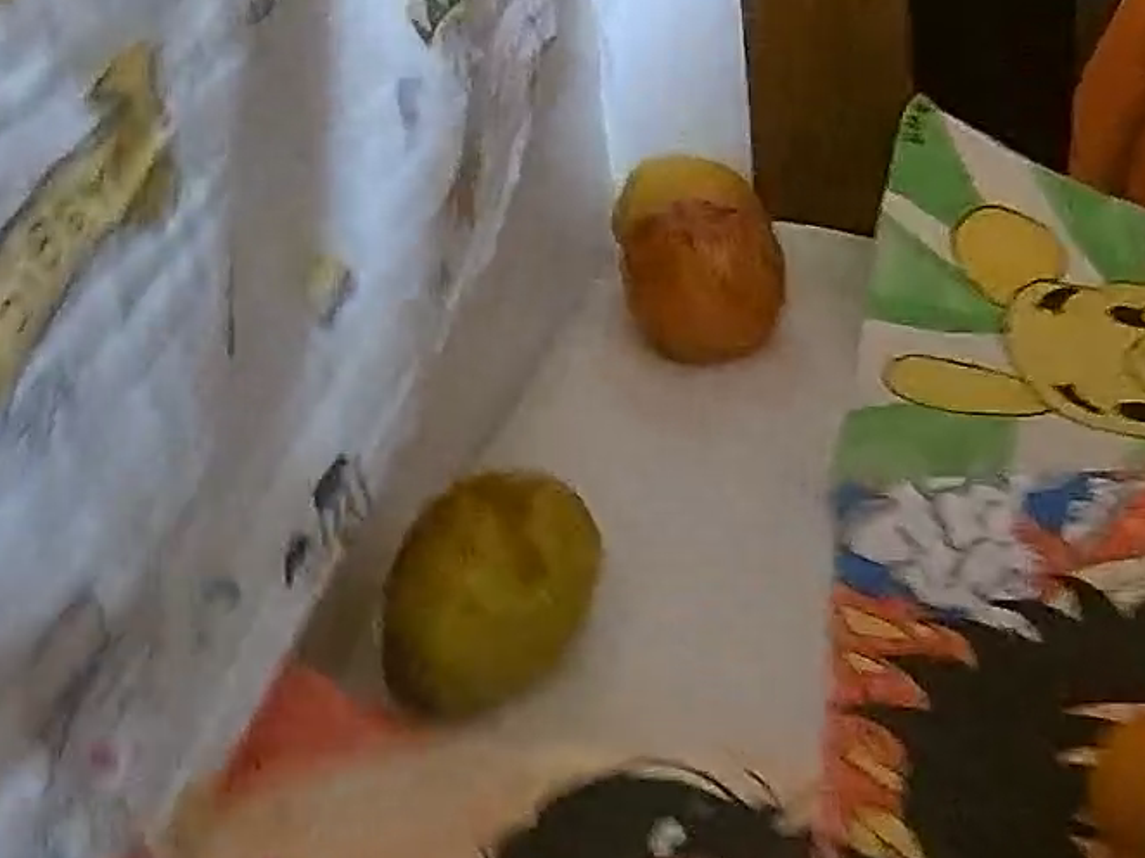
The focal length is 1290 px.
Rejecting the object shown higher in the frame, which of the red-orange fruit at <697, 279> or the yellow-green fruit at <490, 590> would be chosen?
The yellow-green fruit.

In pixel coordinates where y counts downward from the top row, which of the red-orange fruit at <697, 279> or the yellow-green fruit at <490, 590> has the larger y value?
The yellow-green fruit.

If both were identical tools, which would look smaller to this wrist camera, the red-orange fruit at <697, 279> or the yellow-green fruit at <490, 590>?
The red-orange fruit.

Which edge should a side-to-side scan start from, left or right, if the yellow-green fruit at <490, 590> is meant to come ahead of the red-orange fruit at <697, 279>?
Left.

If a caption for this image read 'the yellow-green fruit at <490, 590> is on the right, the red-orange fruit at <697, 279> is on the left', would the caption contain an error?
Yes.

